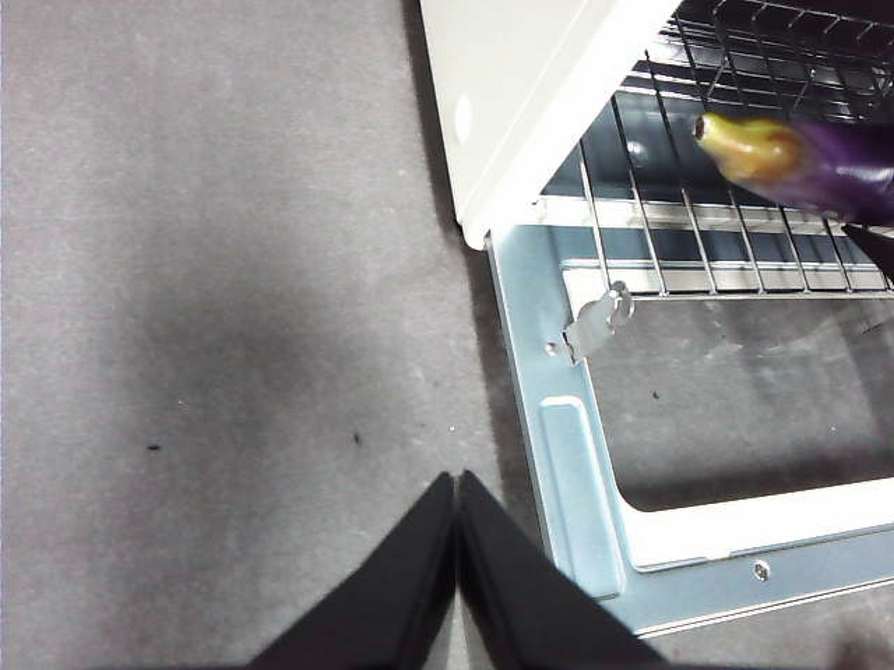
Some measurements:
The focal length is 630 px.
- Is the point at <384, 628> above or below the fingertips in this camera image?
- below
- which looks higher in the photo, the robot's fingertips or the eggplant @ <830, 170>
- the eggplant @ <830, 170>
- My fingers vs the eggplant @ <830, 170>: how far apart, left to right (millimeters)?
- right by 157 millimeters
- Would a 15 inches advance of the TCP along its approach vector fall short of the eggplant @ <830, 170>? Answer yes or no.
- no
